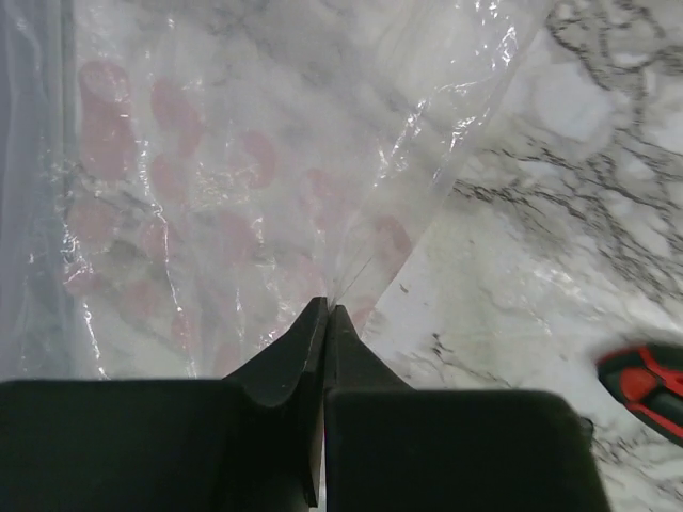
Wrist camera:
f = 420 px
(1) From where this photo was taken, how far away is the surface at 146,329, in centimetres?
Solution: 30.5
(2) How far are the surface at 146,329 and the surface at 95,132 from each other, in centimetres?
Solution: 13.9
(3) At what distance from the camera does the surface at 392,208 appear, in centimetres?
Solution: 21.3
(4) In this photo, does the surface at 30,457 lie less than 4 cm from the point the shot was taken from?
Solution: yes
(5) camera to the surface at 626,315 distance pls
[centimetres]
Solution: 19.9
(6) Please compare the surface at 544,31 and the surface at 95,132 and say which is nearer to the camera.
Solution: surface at 544,31
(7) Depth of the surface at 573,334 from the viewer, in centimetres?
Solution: 21.0
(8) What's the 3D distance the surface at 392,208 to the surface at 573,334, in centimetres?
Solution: 11.2
